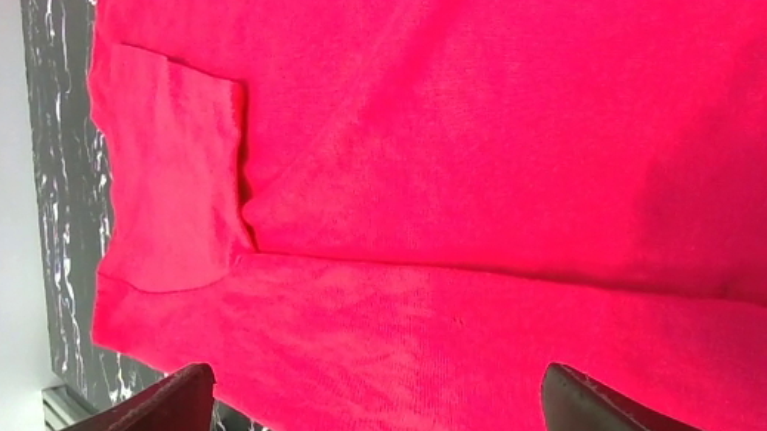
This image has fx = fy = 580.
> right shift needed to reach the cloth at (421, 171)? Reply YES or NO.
YES
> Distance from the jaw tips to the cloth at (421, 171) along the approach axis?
The approach depth from the fingertips to the cloth at (421, 171) is about 10.3 cm.
